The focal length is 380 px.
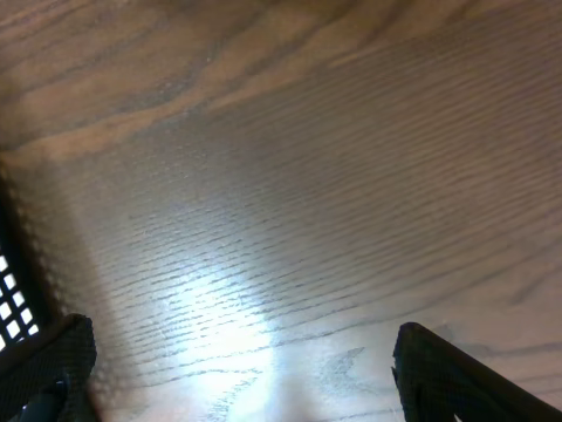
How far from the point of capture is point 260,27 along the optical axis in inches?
8.35

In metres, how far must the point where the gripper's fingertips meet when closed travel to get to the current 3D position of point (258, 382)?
0.199

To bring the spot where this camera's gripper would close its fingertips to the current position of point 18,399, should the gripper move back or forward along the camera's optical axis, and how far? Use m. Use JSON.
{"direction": "back", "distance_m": 0.032}

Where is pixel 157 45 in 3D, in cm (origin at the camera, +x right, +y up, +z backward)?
(-7.1, 9.5, -21.0)

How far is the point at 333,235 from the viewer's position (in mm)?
246

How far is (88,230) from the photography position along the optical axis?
0.775ft

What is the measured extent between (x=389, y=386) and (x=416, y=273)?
87mm

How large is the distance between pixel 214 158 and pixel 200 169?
11 mm

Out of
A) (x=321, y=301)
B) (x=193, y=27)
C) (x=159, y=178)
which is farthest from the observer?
(x=321, y=301)

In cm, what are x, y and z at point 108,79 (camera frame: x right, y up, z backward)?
(-10.2, 7.8, -21.3)

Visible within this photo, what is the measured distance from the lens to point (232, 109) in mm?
222

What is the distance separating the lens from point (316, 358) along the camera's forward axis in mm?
269

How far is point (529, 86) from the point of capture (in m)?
0.230

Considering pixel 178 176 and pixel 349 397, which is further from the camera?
pixel 349 397

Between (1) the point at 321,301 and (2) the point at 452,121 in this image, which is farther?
(1) the point at 321,301

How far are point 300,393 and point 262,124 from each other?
0.191 meters

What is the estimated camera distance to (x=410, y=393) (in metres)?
0.090

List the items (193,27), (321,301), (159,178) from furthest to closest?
(321,301), (159,178), (193,27)

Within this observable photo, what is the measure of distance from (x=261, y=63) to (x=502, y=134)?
0.483 feet

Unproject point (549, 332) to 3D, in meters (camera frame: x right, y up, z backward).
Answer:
(0.178, -0.081, -0.272)

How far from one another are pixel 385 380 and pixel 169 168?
209 mm

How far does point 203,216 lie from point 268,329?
9.1cm

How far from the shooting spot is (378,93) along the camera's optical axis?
0.225 m

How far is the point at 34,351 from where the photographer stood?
7.2cm

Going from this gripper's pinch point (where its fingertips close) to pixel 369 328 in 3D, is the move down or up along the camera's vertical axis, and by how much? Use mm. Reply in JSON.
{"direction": "down", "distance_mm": 45}

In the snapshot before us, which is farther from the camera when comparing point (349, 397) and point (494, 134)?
point (349, 397)

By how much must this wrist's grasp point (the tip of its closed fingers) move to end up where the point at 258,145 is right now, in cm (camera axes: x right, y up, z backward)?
(-0.4, 7.4, -13.5)
